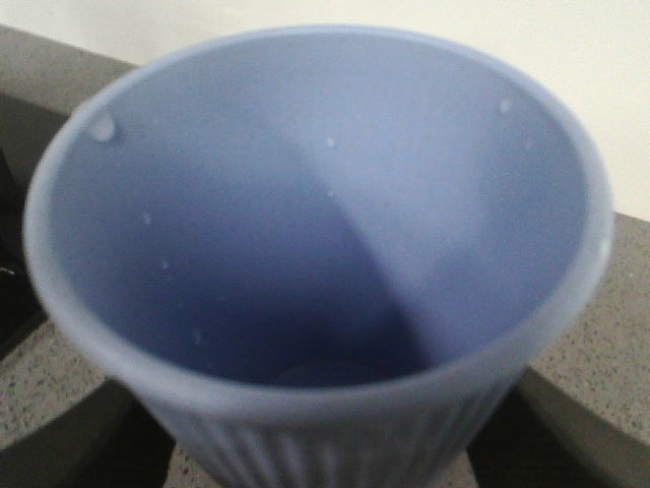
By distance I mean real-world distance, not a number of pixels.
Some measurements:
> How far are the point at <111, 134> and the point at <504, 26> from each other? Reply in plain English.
My estimate is 11.9 in.
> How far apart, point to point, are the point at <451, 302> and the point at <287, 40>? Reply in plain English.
Around 2.7 in, point to point.
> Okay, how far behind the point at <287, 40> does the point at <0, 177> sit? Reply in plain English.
7.5 in, approximately.
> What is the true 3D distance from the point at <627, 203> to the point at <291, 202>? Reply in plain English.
It's about 12.7 in.
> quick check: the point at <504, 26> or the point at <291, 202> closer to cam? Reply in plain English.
I'd say the point at <291, 202>.
